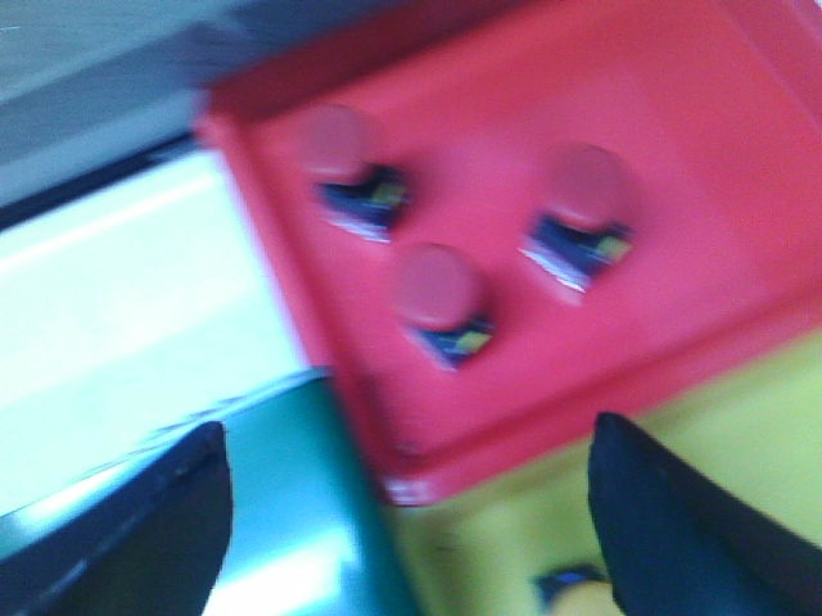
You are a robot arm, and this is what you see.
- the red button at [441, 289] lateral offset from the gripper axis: right 10 mm
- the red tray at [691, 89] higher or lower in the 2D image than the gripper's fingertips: higher
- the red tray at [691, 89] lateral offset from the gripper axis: right 158 mm
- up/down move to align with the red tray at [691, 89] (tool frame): up 52 mm
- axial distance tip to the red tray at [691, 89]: 285 mm
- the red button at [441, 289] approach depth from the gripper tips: 147 mm
